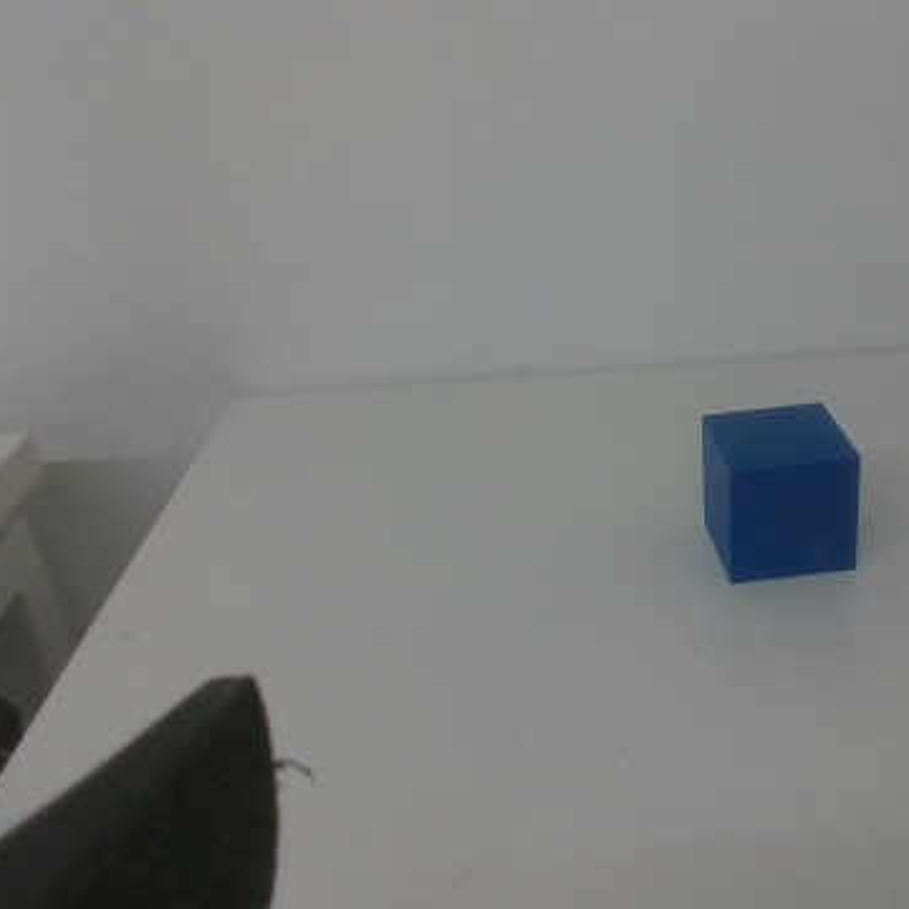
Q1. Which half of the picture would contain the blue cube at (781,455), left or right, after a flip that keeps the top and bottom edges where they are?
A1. left

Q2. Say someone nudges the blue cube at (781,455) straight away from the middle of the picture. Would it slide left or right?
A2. right

